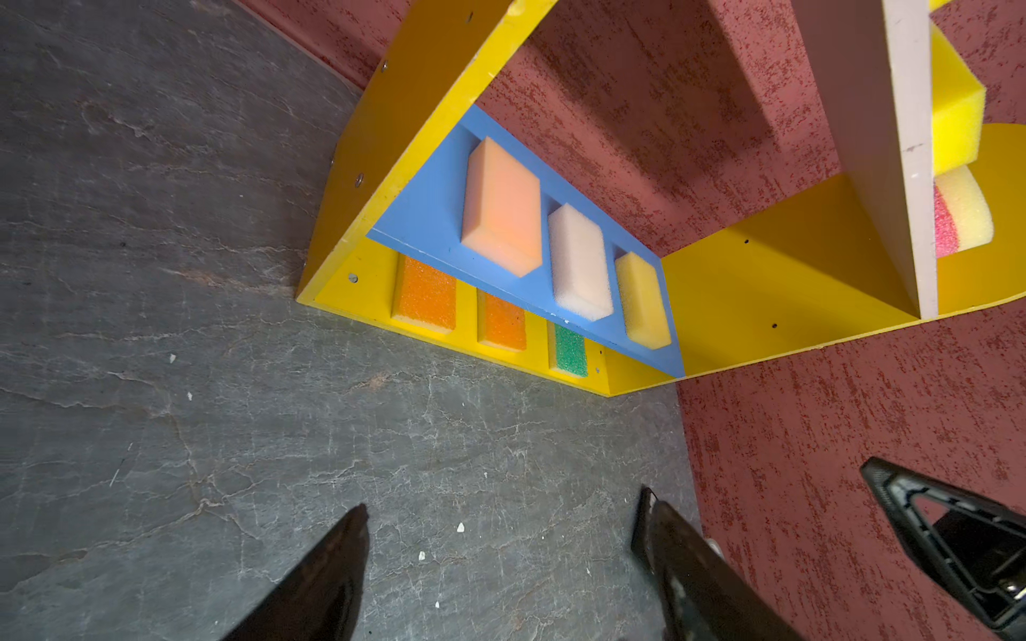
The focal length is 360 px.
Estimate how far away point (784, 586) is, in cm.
66.6
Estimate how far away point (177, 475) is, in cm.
25.0
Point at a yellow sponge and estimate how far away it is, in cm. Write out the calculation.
Location: (646, 323)
Edges: (633, 253), (651, 348)
Size in the image = √((651 - 633)² + (348 - 253)²) = 97 px
True size ≈ 12.0 cm
Depth = focal length × true size / size in the image = 360 × 12.0 / 97 = 44.5 cm
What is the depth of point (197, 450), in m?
0.262
